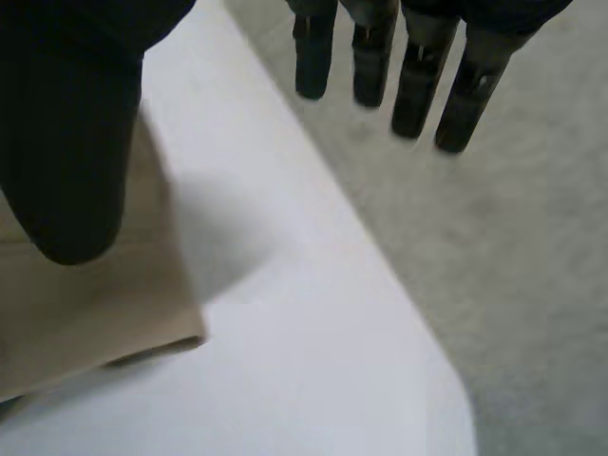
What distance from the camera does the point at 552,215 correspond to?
49.7 cm

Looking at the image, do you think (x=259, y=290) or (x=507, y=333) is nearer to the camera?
(x=259, y=290)

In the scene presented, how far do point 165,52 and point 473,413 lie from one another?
2.190 ft

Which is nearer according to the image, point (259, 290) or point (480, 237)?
point (259, 290)

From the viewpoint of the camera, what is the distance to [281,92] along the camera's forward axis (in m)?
0.585

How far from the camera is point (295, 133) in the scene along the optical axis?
55.9 centimetres

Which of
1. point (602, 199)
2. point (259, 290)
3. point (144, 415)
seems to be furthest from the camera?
point (602, 199)

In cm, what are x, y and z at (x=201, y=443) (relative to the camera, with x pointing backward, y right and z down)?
(-26.5, -7.0, 15.6)

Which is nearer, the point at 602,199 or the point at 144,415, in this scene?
the point at 144,415

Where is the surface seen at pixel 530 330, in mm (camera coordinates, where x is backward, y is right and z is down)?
(-539, 334, 153)

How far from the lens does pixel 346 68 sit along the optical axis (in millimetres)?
548

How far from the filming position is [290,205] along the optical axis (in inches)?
18.50

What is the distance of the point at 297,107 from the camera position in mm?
586

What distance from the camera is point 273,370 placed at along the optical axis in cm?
33.7

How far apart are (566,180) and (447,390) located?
0.335 meters

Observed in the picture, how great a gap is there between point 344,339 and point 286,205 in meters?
0.173

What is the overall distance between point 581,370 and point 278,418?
47.0 cm

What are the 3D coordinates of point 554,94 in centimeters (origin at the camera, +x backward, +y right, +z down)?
(-46.7, 32.0, -16.4)

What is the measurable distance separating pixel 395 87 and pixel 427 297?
31.9 centimetres

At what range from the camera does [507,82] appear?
48.1cm

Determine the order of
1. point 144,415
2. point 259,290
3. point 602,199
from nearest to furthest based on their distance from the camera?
point 144,415 → point 259,290 → point 602,199

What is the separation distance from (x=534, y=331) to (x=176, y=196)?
20.63 inches

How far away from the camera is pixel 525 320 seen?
538 millimetres
